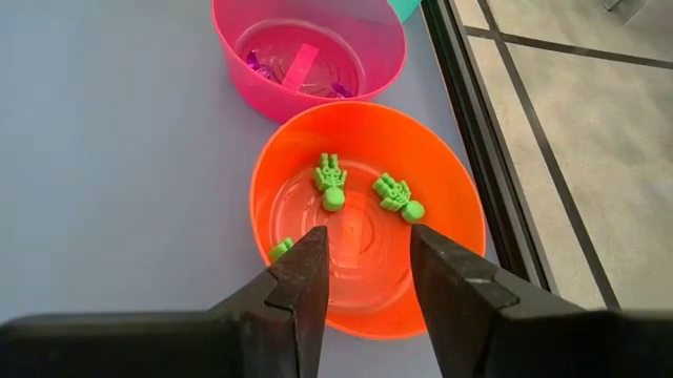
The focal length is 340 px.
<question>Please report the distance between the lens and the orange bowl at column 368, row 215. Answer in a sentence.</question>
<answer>The distance from the camera to the orange bowl at column 368, row 215 is 0.205 m.</answer>
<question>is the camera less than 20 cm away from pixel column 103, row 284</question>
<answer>Yes</answer>
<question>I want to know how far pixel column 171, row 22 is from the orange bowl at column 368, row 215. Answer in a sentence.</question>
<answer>Measured point to point, pixel column 171, row 22 and the orange bowl at column 368, row 215 are 0.181 m apart.</answer>
